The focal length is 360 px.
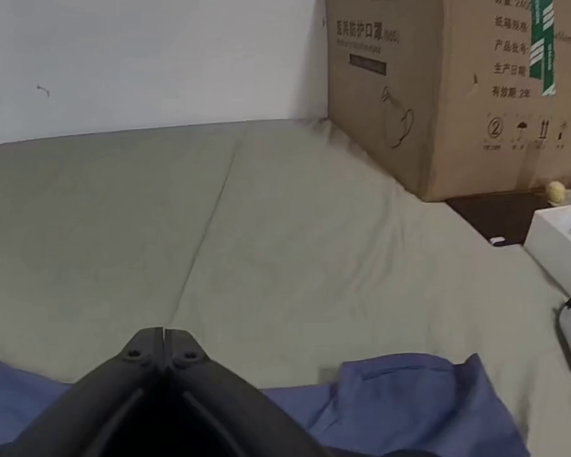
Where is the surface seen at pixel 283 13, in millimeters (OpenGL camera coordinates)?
(33, 645, -994)

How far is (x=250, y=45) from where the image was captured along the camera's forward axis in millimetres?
1020

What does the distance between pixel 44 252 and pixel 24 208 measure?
192mm

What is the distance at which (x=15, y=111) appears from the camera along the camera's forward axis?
2.989 ft

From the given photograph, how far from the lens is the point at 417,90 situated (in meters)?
0.648

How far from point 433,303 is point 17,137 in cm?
126.0

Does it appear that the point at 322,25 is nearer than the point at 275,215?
No

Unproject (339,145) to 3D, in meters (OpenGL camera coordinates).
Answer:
(0.147, 0.209, -0.934)

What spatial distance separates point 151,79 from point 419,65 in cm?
78.0

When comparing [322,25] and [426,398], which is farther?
[322,25]

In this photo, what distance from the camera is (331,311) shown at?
421mm

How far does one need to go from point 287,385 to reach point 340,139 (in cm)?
76.3

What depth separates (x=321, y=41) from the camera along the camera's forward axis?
106.7 cm

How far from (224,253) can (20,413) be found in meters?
0.327

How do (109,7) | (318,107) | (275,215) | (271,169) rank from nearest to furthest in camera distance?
(275,215), (271,169), (109,7), (318,107)

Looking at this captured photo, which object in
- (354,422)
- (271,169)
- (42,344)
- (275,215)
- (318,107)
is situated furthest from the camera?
(318,107)

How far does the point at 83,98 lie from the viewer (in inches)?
37.79

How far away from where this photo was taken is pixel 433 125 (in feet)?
2.039

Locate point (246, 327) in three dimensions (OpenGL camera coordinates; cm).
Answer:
(-3.8, -10.8, -39.0)

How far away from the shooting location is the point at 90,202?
0.606m

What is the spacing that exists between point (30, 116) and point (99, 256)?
0.836 m

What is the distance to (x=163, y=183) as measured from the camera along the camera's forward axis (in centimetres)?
68.8

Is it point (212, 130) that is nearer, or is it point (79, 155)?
point (79, 155)
